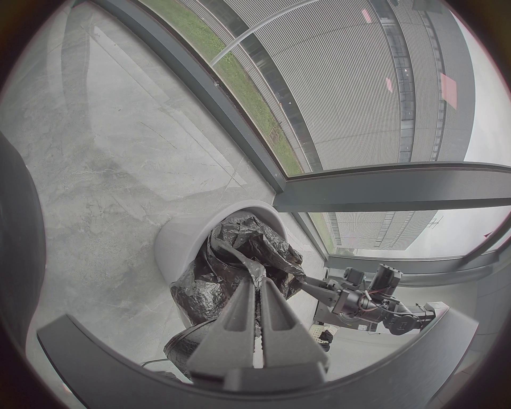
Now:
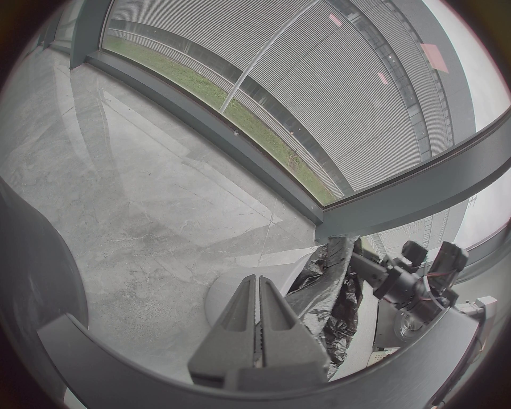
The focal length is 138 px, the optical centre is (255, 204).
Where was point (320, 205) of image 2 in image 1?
[285, 176]
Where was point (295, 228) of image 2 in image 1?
[255, 190]
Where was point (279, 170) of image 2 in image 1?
[251, 130]
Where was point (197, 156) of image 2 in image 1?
[170, 99]
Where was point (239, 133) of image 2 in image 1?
[219, 84]
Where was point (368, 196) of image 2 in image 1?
[330, 177]
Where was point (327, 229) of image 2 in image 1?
[286, 198]
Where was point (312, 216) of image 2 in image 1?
[275, 183]
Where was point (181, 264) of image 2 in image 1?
[135, 202]
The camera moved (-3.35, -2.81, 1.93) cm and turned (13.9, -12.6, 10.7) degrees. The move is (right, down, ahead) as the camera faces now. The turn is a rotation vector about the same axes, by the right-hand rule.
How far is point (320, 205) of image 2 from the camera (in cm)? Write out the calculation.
In image 1: (285, 176)
Lens distortion: small
Corrected for the turn = (285, 176) rotated by (-13.9, 12.6, -10.7) degrees = (315, 201)
Disparity in x = 315 − 320 = -5 px, too small to triangulate
Depth ≈ 59.8 cm
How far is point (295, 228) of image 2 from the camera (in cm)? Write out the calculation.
In image 1: (255, 190)
Lens distortion: small
Corrected for the turn = (255, 190) rotated by (-13.9, 12.6, -10.7) degrees = (286, 221)
Disparity in x = 286 − 295 = -9 px, too small to triangulate
Depth ≈ 54.2 cm
